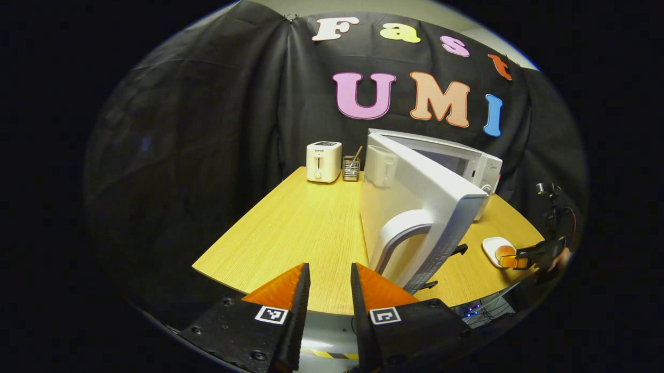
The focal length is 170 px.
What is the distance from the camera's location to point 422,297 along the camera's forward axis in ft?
0.633

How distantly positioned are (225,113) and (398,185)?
62.7 cm

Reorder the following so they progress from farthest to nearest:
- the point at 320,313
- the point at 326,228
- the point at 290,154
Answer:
the point at 290,154 > the point at 326,228 > the point at 320,313

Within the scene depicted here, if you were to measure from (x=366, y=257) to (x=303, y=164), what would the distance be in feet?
2.157

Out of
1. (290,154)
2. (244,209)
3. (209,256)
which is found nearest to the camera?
(209,256)

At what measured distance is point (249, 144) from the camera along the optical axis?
25.63 inches

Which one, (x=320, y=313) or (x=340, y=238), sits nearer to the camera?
(x=320, y=313)

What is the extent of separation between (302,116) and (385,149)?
0.670 meters

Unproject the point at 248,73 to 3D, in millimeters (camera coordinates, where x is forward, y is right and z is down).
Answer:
(514, -358, -560)

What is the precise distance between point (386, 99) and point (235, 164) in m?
0.724

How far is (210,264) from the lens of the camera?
23.2 centimetres

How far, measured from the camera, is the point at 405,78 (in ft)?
1.947

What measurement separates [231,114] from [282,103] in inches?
11.94

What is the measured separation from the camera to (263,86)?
0.620 m

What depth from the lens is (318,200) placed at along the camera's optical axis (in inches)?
20.20

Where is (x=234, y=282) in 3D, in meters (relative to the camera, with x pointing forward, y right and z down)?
(0.208, -0.164, 0.180)

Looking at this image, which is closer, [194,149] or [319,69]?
[194,149]

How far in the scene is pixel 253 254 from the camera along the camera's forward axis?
0.281 m

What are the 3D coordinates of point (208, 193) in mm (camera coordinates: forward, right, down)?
(466, -414, 24)

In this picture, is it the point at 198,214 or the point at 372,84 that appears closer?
the point at 198,214

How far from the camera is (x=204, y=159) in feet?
1.422

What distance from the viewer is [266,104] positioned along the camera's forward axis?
2.191 feet

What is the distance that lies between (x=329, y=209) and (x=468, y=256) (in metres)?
0.392
